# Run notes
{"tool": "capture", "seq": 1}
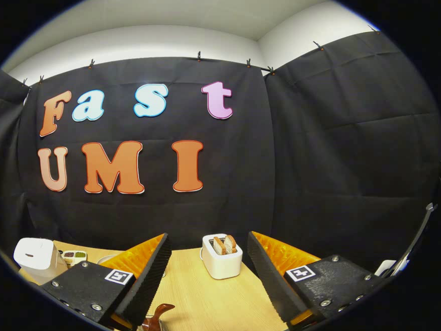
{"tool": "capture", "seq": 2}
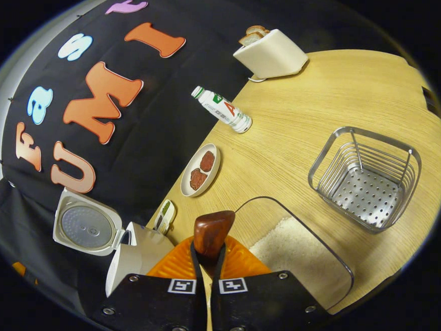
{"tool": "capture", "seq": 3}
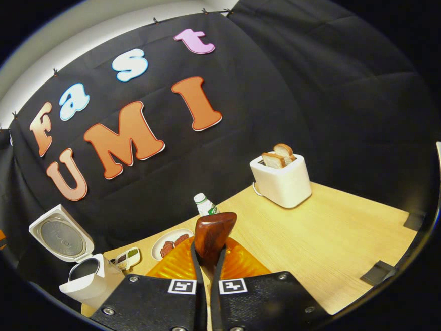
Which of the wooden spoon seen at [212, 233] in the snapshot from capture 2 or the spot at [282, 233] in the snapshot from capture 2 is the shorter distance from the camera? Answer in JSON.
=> {"value": "wooden spoon seen at [212, 233] in the snapshot from capture 2"}
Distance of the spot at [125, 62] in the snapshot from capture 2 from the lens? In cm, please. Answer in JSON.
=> {"value_cm": 48.4}
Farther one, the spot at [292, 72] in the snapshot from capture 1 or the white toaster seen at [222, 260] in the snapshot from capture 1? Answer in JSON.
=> {"value": "spot at [292, 72] in the snapshot from capture 1"}
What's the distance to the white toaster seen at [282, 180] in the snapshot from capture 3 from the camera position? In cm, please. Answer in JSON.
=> {"value_cm": 43.8}
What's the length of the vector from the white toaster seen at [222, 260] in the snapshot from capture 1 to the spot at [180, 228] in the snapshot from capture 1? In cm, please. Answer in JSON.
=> {"value_cm": 43.8}
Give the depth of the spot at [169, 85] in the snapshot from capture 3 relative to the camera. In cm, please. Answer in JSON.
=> {"value_cm": 67.8}
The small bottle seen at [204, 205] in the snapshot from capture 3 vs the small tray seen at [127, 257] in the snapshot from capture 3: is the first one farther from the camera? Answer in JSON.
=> {"value": false}
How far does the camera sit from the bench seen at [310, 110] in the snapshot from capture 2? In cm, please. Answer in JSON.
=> {"value_cm": 28.8}
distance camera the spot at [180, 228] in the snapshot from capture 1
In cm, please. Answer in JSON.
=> {"value_cm": 83.6}
